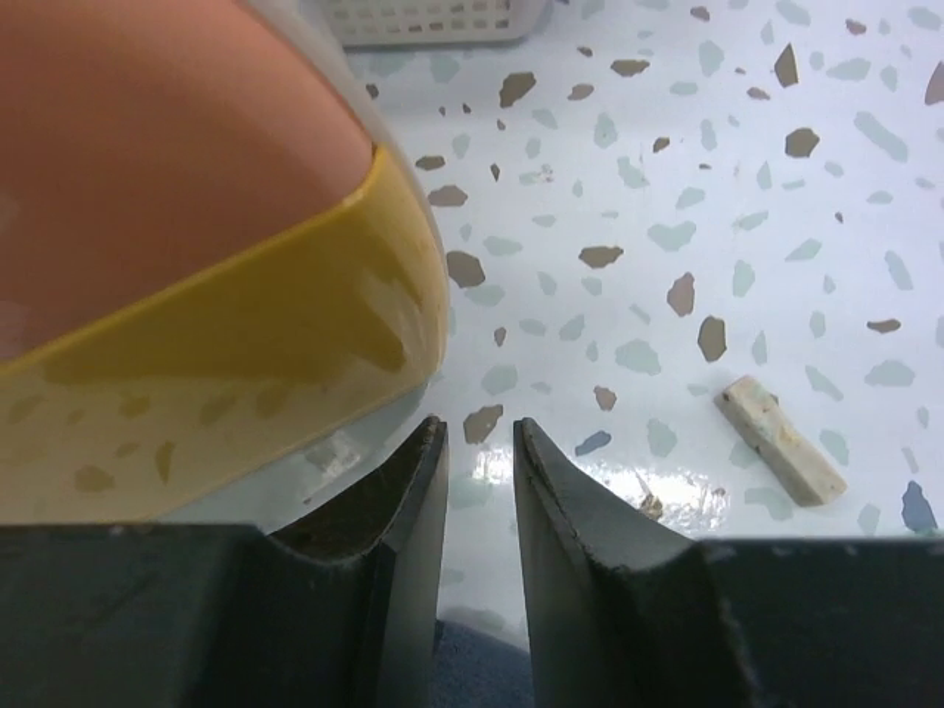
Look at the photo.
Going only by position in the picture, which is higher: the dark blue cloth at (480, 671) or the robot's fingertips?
the robot's fingertips

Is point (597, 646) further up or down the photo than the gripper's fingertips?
down

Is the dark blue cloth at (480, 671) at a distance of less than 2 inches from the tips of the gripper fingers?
nope

